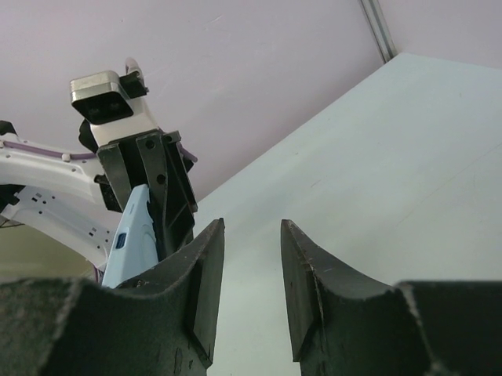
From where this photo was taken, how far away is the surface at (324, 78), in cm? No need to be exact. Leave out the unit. 81
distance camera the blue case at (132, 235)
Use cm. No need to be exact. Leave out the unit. 20
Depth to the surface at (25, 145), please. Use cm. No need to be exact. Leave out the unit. 43
